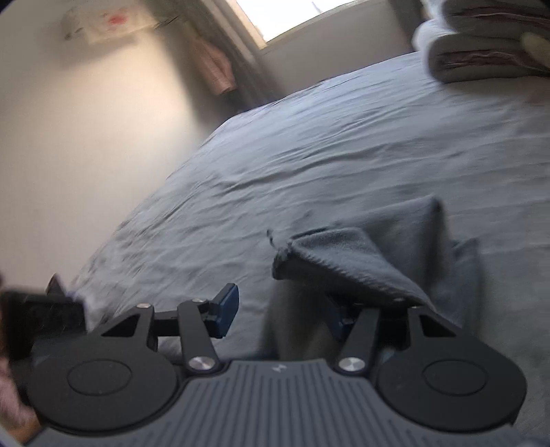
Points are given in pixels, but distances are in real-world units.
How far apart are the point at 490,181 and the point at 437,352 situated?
0.251m

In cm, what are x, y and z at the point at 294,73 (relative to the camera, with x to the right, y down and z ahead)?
(16.3, -149.1, 213.3)

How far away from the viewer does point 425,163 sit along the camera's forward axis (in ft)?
0.939

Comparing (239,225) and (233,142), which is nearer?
(239,225)

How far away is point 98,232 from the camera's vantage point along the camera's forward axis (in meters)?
1.430

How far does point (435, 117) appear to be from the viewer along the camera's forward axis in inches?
13.96

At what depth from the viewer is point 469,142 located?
0.261 metres

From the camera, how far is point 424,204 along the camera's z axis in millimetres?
159

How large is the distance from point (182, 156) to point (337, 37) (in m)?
1.744

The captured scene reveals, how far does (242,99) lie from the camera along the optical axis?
7.741 ft

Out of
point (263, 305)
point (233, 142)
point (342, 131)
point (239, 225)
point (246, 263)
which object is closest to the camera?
point (263, 305)

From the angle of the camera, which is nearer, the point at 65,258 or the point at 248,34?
the point at 65,258

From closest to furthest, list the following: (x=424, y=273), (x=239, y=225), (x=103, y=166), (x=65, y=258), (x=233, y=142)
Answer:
(x=424, y=273)
(x=239, y=225)
(x=233, y=142)
(x=65, y=258)
(x=103, y=166)

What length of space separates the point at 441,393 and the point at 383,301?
0.046m

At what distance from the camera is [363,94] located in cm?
66.6

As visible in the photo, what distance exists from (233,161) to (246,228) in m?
0.435

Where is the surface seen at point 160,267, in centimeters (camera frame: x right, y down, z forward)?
(-22.8, 7.7, 45.9)

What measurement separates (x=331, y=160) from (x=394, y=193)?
0.173 meters

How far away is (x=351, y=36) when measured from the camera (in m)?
1.688

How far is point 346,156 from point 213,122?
2272 millimetres

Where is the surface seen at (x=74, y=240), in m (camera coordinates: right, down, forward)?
(-1.330, 0.081, 1.287)

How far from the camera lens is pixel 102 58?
141.2 cm

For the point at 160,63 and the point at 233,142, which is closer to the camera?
the point at 233,142
